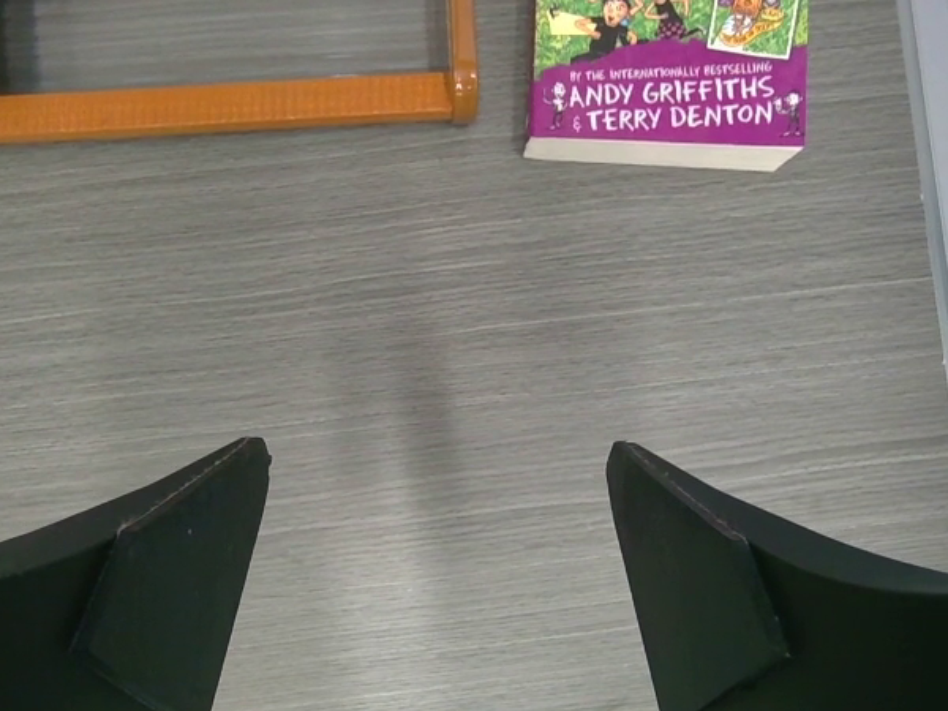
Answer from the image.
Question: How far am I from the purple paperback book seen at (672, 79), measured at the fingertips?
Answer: 0.238 meters

